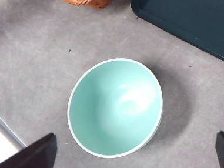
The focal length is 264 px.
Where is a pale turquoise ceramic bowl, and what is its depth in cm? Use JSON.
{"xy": [114, 107], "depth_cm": 36.6}
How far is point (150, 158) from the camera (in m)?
0.332
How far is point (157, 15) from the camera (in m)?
0.398
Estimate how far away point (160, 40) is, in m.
0.386
